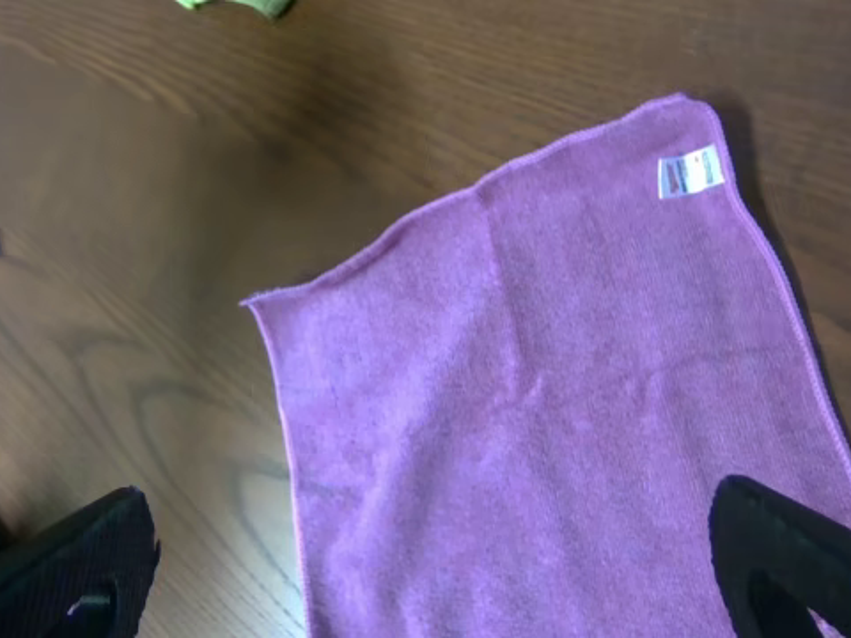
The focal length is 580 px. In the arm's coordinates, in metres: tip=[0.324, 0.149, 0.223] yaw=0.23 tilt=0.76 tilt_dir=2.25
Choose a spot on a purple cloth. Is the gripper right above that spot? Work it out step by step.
Purple cloth: at (543, 364)
Going straight down, the gripper lands at: (586, 479)
Gap right in the image ≈ -0.019 m
Gap up in the image ≈ 0.063 m
Image right, in the arm's axes = (cos(yaw), sin(yaw)) = (cos(0.23), sin(0.23)) = (0.974, 0.228)
Image up, in the arm's axes = (-sin(yaw), cos(yaw)) = (-0.228, 0.974)
Move = gap right × image right + gap up × image up = -0.019 × (0.974, 0.228) + 0.063 × (-0.228, 0.974) = (-0.033, 0.057) m
Target = tip + move = (0.324, 0.149) + (-0.033, 0.057) = (0.291, 0.206) m
Length of the move = √((-0.033)² + 0.057²) = 0.066 m
Lined up (within 0.02 m)? 0.066 ≥ 0.02, so no
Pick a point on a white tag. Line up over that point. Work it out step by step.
White tag: at (690, 174)
Going straight down, the gripper lands at: (586, 479)
Gap right in the image ≈ 0.067 m
Gap up in the image ≈ 0.163 m
Image right, in the arm's axes = (cos(yaw), sin(yaw)) = (cos(0.23), sin(0.23)) = (0.974, 0.228)
Image up, in the arm's axes = (-sin(yaw), cos(yaw)) = (-0.228, 0.974)
Move = gap right × image right + gap up × image up = 0.067 × (0.974, 0.228) + 0.163 × (-0.228, 0.974) = (0.028, 0.174) m
Target = tip + move = (0.324, 0.149) + (0.028, 0.174) = (0.352, 0.323) m
Length of the move = √(0.028² + 0.174²) = 0.176 m
Lined up to begin with (within 0.02 m)? 0.176 ≥ 0.02, so no
